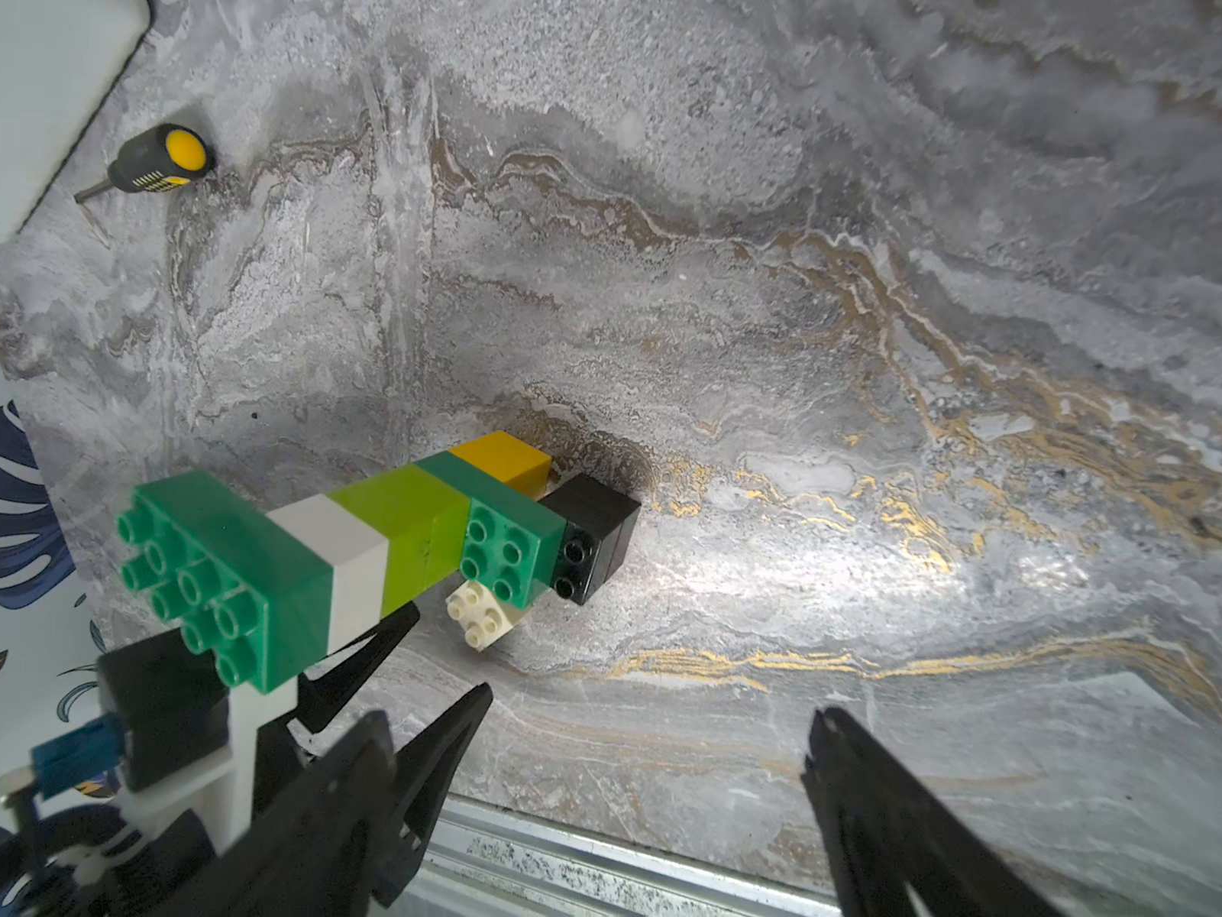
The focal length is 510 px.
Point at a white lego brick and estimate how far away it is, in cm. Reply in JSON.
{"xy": [318, 520], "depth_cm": 16.3}
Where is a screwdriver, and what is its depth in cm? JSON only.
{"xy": [165, 157], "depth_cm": 28.2}
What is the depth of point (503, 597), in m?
0.193
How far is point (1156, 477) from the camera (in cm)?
14.8
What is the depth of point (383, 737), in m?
0.092
